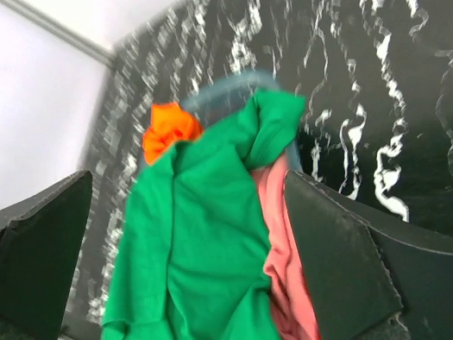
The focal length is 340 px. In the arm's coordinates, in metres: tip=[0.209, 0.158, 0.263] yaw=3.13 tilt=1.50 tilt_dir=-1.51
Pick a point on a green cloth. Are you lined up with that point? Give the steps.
Green cloth: at (190, 280)
Where the gripper would land if lowered straight down: (395, 270)
Offset right in the picture ≈ -0.137 m
Offset up in the picture ≈ -0.002 m
Picture right, in the arm's axes = (cos(yaw), sin(yaw)) = (cos(3.13), sin(3.13)) = (-1.000, 0.012)
Picture up, in the arm's axes = (-sin(yaw), cos(yaw)) = (-0.012, -1.000)
Move = offset right × picture right + offset up × picture up = -0.137 × (-1.000, 0.012) + (-0.002) × (-0.012, -1.000) = (0.137, 0.000) m
Target = tip + move = (0.209, 0.158) + (0.137, 0.000) = (0.346, 0.158) m
Length of the move = √(0.137² + 0.000²) = 0.137 m
Lined up (within 0.02 m)? 0.137 ≥ 0.02, so no
